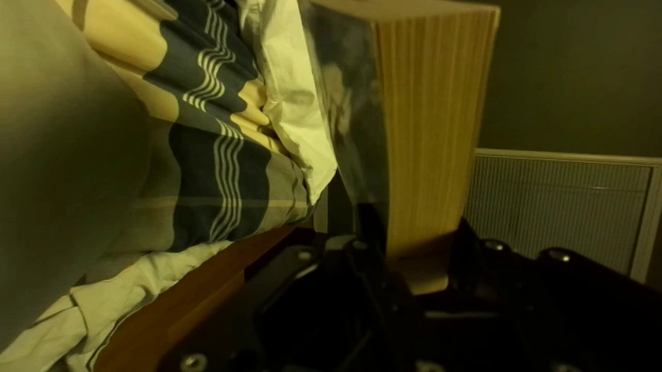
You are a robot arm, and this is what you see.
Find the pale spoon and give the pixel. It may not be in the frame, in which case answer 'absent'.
absent
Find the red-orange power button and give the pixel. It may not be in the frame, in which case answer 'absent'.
absent
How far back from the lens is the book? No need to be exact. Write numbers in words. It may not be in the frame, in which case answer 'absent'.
Four inches
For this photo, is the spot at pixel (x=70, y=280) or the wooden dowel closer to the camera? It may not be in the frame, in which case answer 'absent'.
absent
